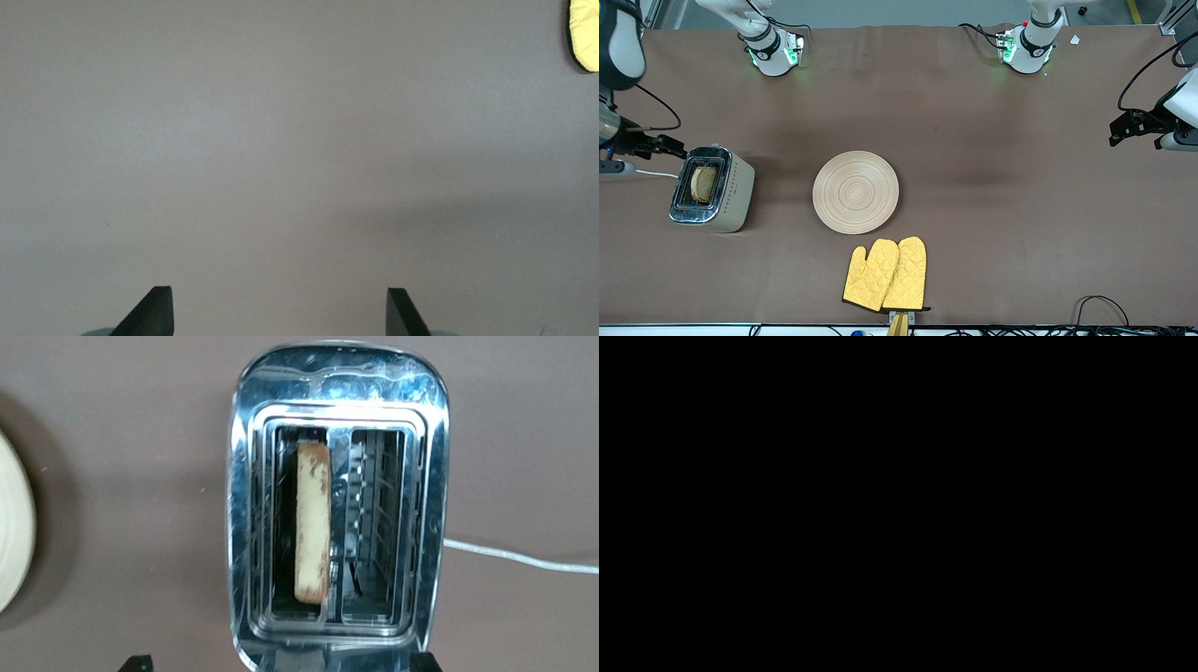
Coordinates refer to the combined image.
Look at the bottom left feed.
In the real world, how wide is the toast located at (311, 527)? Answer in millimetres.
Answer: about 21 mm
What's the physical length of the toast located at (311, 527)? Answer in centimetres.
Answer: about 10.5 cm
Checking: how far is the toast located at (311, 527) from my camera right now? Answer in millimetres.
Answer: about 265 mm
